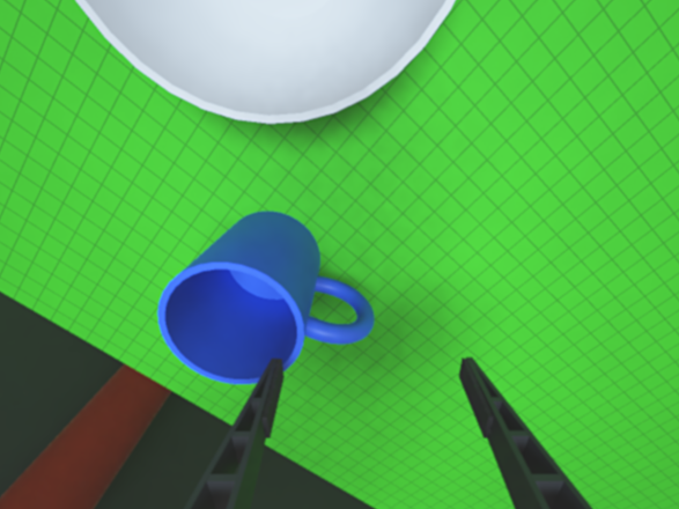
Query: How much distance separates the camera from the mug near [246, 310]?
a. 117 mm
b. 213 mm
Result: b. 213 mm
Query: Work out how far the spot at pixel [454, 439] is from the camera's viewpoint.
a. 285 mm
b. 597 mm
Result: a. 285 mm
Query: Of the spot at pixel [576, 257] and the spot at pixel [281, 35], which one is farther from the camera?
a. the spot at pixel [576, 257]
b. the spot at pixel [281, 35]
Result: a. the spot at pixel [576, 257]
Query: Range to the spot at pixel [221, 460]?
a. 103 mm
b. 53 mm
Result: a. 103 mm
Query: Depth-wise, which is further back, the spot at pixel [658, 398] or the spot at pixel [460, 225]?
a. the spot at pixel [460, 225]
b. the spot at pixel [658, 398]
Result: b. the spot at pixel [658, 398]
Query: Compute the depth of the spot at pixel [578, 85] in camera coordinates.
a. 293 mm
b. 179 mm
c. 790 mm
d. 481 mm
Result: b. 179 mm
